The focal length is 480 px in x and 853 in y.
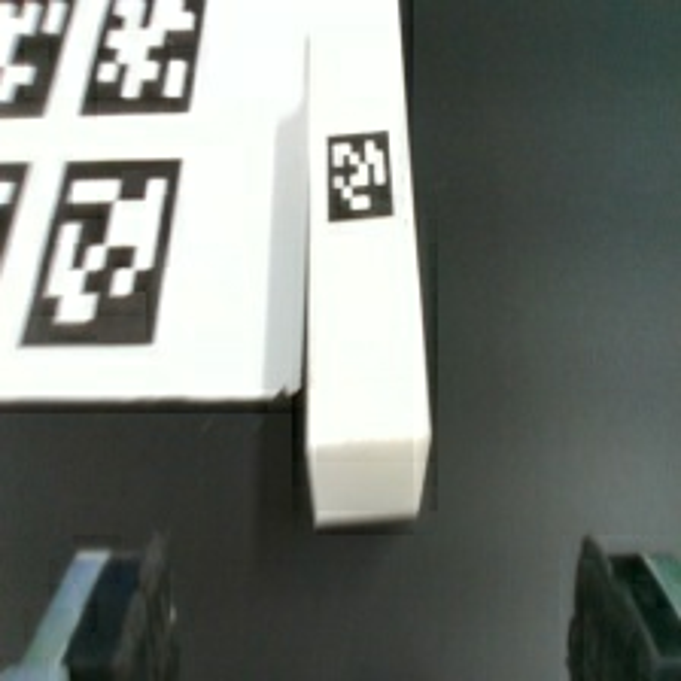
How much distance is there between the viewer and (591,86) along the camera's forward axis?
19.5 cm

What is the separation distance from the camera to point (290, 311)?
166mm

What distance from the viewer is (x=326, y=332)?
12.9 cm

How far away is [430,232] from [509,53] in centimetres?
6.5

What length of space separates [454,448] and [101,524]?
0.354 ft

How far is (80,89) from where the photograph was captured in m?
0.203

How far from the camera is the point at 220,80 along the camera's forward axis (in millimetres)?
203

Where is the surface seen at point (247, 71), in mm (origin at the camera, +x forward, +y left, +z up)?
(204, 41, 63)

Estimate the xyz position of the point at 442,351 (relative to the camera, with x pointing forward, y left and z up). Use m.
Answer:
(0.160, -0.032, -0.003)

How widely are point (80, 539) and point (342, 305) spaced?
88 mm

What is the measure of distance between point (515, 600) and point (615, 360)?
0.059 m

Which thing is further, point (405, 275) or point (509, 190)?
point (509, 190)

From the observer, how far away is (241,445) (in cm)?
15.1

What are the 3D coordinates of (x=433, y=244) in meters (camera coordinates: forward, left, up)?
(0.173, -0.032, 0.018)

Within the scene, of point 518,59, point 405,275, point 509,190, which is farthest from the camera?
point 518,59

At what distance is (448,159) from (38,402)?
152mm

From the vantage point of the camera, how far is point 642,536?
13.9cm

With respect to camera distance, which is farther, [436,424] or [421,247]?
[421,247]

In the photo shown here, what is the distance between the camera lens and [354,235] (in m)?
0.139

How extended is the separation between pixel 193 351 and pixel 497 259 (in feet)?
0.351

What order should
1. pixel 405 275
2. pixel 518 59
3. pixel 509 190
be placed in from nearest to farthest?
pixel 405 275 < pixel 509 190 < pixel 518 59

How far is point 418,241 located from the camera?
0.174 meters

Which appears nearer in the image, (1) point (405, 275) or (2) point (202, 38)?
(1) point (405, 275)
